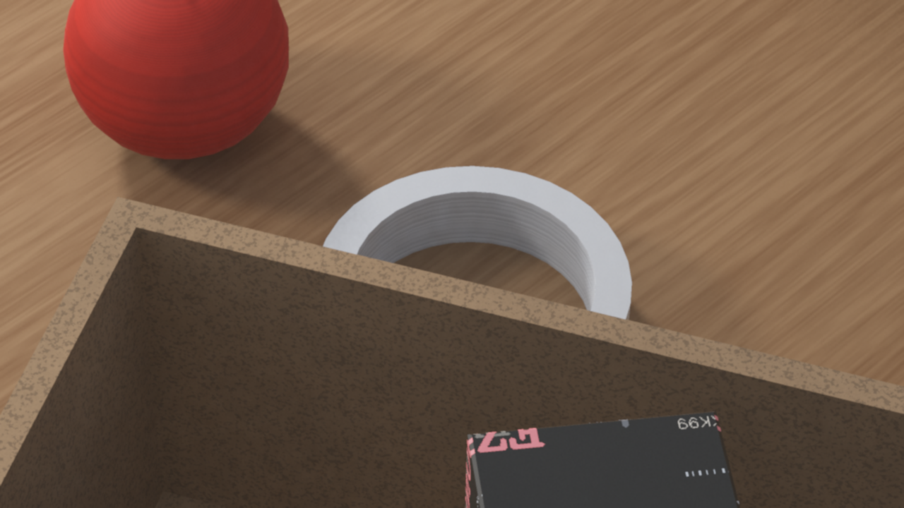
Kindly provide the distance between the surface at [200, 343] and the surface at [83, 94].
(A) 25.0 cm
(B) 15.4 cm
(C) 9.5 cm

(B) 15.4 cm

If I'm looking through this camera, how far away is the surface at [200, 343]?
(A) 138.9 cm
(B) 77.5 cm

(B) 77.5 cm

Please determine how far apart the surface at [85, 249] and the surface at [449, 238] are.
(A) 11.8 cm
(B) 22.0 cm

(A) 11.8 cm

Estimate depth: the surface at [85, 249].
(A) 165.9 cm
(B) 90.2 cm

(B) 90.2 cm

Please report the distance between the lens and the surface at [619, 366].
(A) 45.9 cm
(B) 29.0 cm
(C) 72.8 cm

(C) 72.8 cm

